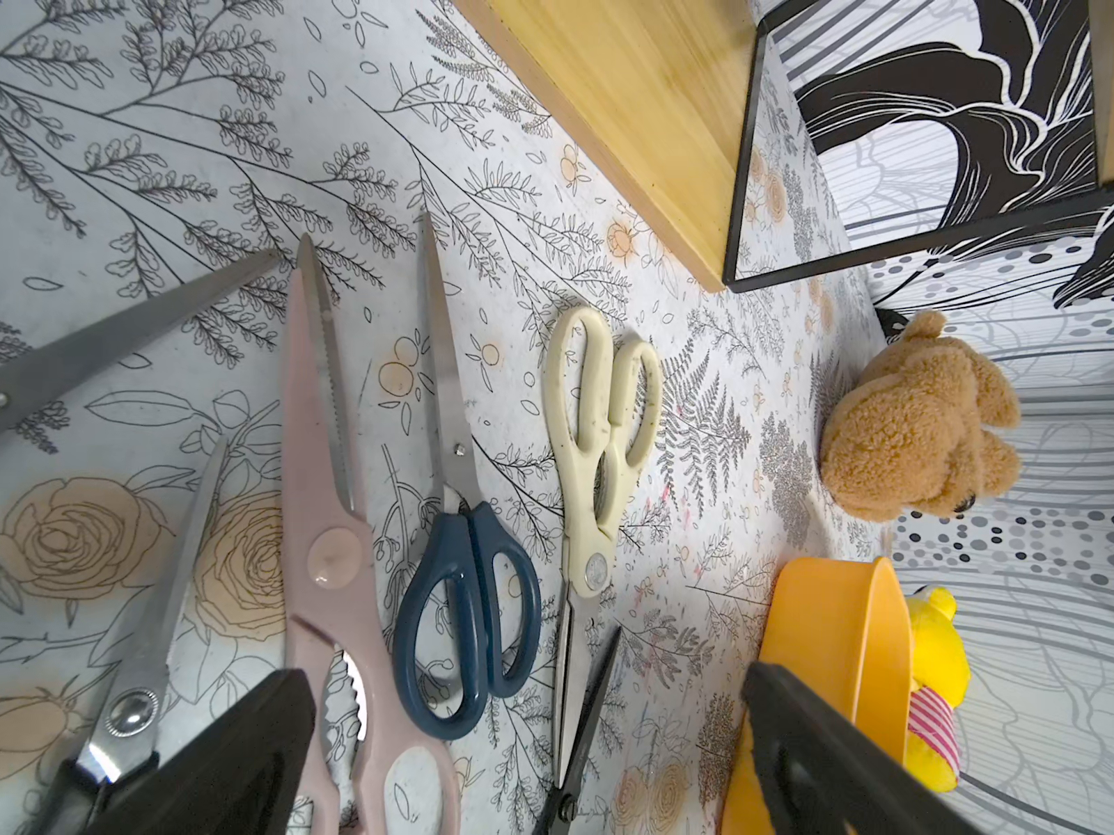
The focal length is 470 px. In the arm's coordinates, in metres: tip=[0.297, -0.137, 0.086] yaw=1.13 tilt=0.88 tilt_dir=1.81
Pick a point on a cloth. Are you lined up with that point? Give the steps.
Cloth: at (81, 149)
Spot straight below the gripper: (367, 603)
Offset right in the image ≈ -0.067 m
Offset up in the image ≈ 0.110 m
Image right, in the arm's axes = (cos(yaw), sin(yaw)) = (cos(1.13), sin(1.13)) = (0.427, 0.904)
Image up, in the arm's axes = (-sin(yaw), cos(yaw)) = (-0.904, 0.427)
Move = offset right × image right + offset up × image up = -0.067 × (0.427, 0.904) + 0.110 × (-0.904, 0.427) = (-0.128, -0.014) m
Goal = tip + move = (0.297, -0.137) + (-0.128, -0.014) = (0.169, -0.151) m
Length of the move = √((-0.128)² + (-0.014)²) = 0.129 m
Lined up (within 0.02 m)? 0.129 ≥ 0.02, so no
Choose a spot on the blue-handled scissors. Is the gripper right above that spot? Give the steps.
Blue-handled scissors: at (471, 537)
Spot straight below the gripper: (367, 603)
Offset right in the image ≈ 0.039 m
Offset up in the image ≈ 0.014 m
Image right, in the arm's axes = (cos(yaw), sin(yaw)) = (cos(1.13), sin(1.13)) = (0.427, 0.904)
Image up, in the arm's axes = (-sin(yaw), cos(yaw)) = (-0.904, 0.427)
Move = offset right × image right + offset up × image up = 0.039 × (0.427, 0.904) + 0.014 × (-0.904, 0.427) = (0.004, 0.041) m
Goal = tip + move = (0.297, -0.137) + (0.004, 0.041) = (0.301, -0.096) m
Length of the move = √(0.004² + 0.041²) = 0.041 m
Lined up (within 0.02 m)? 0.041 ≥ 0.02, so no
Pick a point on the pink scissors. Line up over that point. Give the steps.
Pink scissors: at (326, 531)
Spot straight below the gripper: (367, 603)
Offset right in the image ≈ -0.012 m
Offset up in the image ≈ 0.022 m
Image right, in the arm's axes = (cos(yaw), sin(yaw)) = (cos(1.13), sin(1.13)) = (0.427, 0.904)
Image up, in the arm's axes = (-sin(yaw), cos(yaw)) = (-0.904, 0.427)
Move = offset right × image right + offset up × image up = -0.012 × (0.427, 0.904) + 0.022 × (-0.904, 0.427) = (-0.025, -0.001) m
Goal = tip + move = (0.297, -0.137) + (-0.025, -0.001) = (0.272, -0.138) m
Length of the move = √((-0.025)² + (-0.001)²) = 0.025 m
Already lined up (within 0.02 m)? 0.025 ≥ 0.02, so no
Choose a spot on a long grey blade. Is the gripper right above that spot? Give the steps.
Long grey blade: at (312, 276)
Spot straight below the gripper: (367, 603)
Offset right in the image ≈ -0.018 m
Offset up in the image ≈ 0.091 m
Image right, in the arm's axes = (cos(yaw), sin(yaw)) = (cos(1.13), sin(1.13)) = (0.427, 0.904)
Image up, in the arm's axes = (-sin(yaw), cos(yaw)) = (-0.904, 0.427)
Move = offset right × image right + offset up × image up = -0.018 × (0.427, 0.904) + 0.091 × (-0.904, 0.427) = (-0.090, 0.023) m
Goal = tip + move = (0.297, -0.137) + (-0.090, 0.023) = (0.207, -0.114) m
Length of the move = √((-0.090)² + 0.023²) = 0.093 m
Lined up (within 0.02 m)? 0.093 ≥ 0.02, so no
